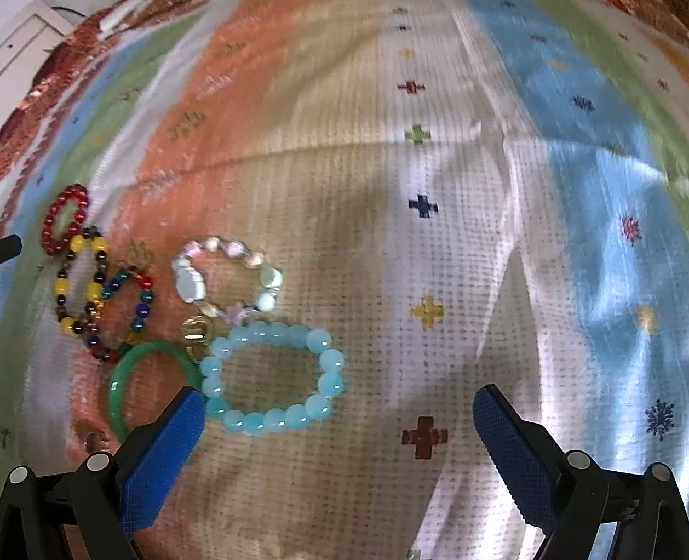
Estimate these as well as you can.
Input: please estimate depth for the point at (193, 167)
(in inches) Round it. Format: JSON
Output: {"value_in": 9}
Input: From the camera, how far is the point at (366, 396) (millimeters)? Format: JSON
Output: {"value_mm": 144}
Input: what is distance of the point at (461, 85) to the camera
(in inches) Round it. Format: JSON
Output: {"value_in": 8}
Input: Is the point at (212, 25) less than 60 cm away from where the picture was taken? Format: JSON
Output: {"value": true}
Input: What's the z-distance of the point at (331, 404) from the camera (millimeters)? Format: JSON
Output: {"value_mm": 144}
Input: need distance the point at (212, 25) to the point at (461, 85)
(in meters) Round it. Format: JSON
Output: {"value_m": 0.37}
